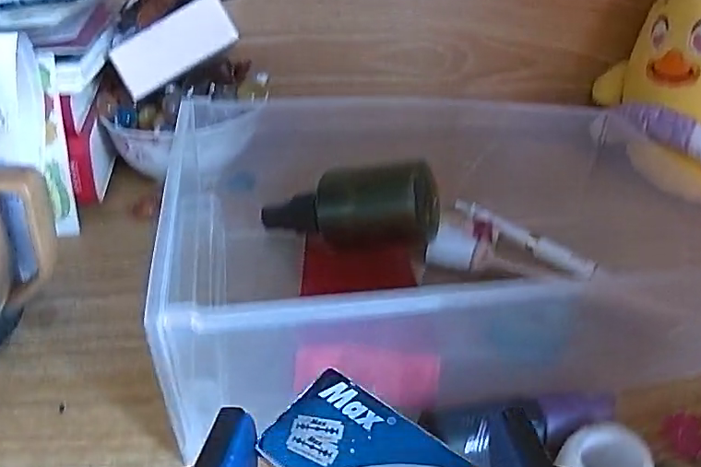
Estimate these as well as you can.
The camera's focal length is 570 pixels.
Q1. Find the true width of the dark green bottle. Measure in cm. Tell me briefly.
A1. About 3.9cm across.

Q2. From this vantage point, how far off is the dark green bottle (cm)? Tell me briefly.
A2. Approximately 27.5cm.

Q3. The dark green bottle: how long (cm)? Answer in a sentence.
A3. I'd say 9.5cm.

